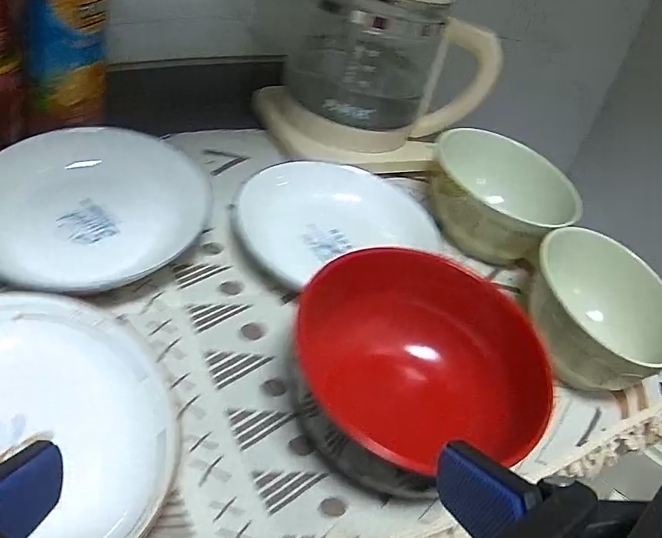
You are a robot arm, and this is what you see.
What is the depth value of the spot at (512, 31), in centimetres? Somewhere near 81.8 cm.
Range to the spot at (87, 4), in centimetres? It's roughly 42.2 cm from the lens.
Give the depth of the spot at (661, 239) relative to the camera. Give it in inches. The depth is 40.2 in.
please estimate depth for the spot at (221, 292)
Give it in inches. Estimated at 16.8 in.
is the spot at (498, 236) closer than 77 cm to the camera Yes.
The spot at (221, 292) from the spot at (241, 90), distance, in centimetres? Somewhere around 30.8 cm.
